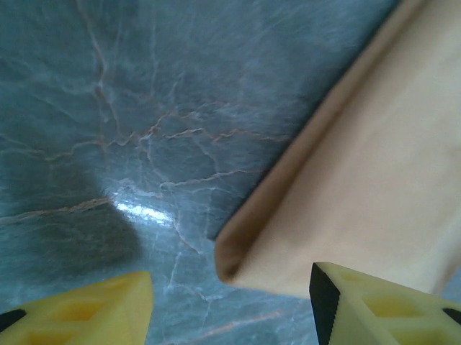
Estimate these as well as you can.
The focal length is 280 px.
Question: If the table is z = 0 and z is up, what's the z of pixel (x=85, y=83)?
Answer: Approximately 0.0 cm.

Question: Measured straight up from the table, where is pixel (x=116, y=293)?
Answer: Approximately 2.3 cm.

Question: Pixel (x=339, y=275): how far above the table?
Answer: Approximately 4.3 cm.

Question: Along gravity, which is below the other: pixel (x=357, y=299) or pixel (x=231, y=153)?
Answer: Pixel (x=231, y=153).

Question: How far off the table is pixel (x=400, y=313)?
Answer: Approximately 5.7 cm.

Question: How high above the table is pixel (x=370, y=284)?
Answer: Approximately 4.9 cm.

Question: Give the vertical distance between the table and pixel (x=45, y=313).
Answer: Approximately 2.6 cm.

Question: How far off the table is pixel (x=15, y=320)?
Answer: Approximately 2.6 cm.

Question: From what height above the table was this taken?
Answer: Approximately 7.3 cm.

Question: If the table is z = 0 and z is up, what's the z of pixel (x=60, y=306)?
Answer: Approximately 2.4 cm.

